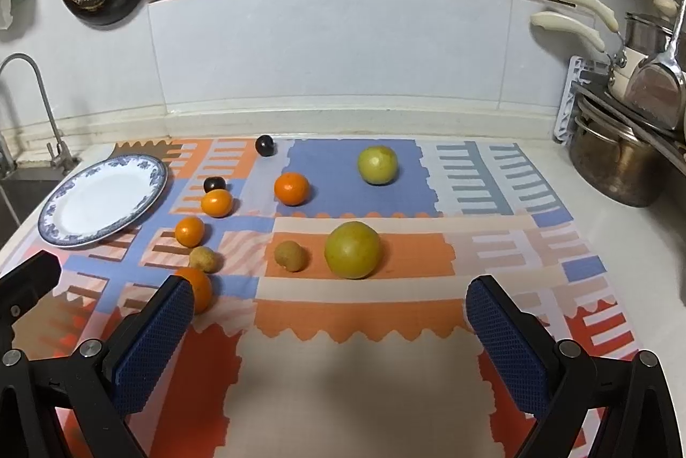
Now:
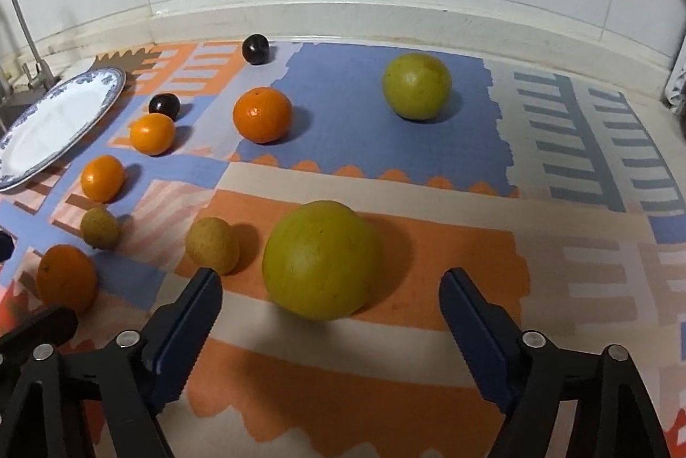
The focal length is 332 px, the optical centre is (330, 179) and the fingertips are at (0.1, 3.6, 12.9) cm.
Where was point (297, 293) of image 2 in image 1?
[349, 262]
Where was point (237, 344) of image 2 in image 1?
[316, 301]
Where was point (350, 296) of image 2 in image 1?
[372, 259]
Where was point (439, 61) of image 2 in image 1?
[389, 148]
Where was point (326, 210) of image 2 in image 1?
[353, 225]
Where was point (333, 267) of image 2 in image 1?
[365, 248]
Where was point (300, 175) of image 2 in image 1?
[320, 220]
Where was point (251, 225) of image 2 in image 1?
[303, 247]
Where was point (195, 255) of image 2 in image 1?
[283, 260]
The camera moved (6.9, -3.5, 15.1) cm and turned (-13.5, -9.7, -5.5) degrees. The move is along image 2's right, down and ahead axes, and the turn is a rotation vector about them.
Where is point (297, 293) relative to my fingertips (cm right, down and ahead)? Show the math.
Match in image 1: (349, 262)
Lens distortion: small
Corrected for the turn = (349, 262) rotated by (13.5, 9.7, 5.5) degrees = (401, 187)
Shift in y = 187 - 293 = -106 px
Pixels from centre = 187 - 179 = 8 px
Depth = (focal length × move down - pixels from centre × move ahead) / shift = (332 × (-3.5) - 8 × 15.1) / (-106) = (-1162 - 120.8) / (-106) = -1282.8 / (-106) = 12.1 cm
Right of the camera ≈ -1.3 cm
Down from the camera ≈ 4.4 cm
Offset = (right, down, depth) - fingertips = (-1.3, 4.4, 12.1) - (0.1, 3.6, 12.9) = (-1.4, 0.8, -0.8) cm
Between the fingers? yes
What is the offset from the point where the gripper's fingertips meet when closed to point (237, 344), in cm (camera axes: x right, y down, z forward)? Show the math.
Match in image 1: (316, 301)
Lens distortion: too large to triangulate
Depth by eye ≈ 13.1 cm
Right of the camera ≈ -4.2 cm
Down from the camera ≈ 7.4 cm
Offset = (right, down, depth) - fingertips = (-4.2, 7.4, 13.1) - (0.1, 3.6, 12.9) = (-4.3, 3.8, 0.2) cm
Between the fingers? no
